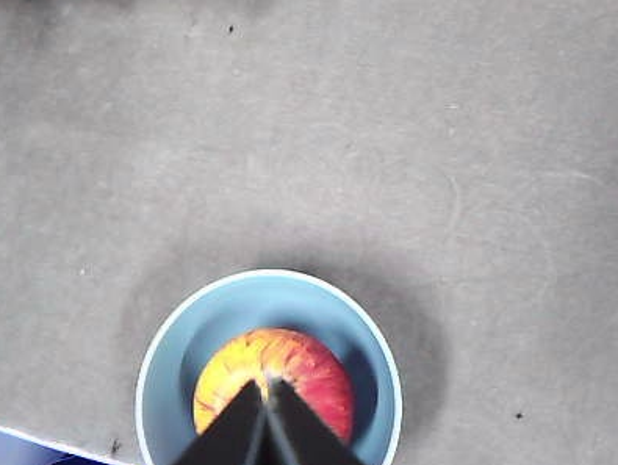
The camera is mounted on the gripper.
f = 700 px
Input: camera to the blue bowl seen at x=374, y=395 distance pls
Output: roughly 13.4 inches
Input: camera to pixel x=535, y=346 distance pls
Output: roughly 14.2 inches
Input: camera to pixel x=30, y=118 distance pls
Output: roughly 16.7 inches
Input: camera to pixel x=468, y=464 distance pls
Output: roughly 13.7 inches
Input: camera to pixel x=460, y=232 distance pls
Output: roughly 14.9 inches
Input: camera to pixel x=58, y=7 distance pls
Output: roughly 17.4 inches
